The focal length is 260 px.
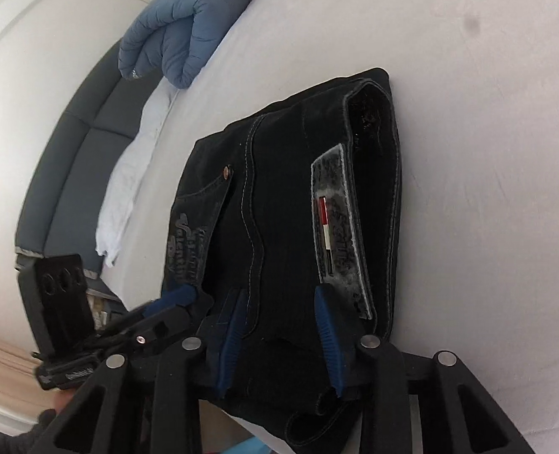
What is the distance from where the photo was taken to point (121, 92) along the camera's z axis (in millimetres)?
1409

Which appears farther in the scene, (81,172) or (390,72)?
(81,172)

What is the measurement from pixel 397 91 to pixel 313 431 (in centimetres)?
21.0

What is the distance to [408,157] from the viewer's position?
132mm

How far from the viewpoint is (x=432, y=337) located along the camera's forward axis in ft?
0.313

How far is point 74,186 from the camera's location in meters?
1.236

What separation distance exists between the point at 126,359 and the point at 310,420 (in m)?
0.094

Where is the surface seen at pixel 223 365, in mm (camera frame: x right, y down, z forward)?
(-17, 42, 71)

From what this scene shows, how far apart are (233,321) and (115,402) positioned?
52 mm

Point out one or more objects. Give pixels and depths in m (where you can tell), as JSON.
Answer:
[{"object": "jeans", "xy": [288, 217]}, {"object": "dark sofa", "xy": [77, 158], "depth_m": 1.244}]

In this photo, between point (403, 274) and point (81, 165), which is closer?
point (403, 274)

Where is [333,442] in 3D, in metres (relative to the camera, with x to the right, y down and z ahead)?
(0.027, 0.110, 0.098)

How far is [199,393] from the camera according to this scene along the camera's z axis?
2.55 inches

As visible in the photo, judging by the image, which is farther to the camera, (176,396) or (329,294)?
(329,294)

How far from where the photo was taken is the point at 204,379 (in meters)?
0.066

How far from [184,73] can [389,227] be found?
1101 millimetres

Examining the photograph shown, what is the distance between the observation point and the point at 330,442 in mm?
99

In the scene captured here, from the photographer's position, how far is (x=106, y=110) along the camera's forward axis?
1.356 meters
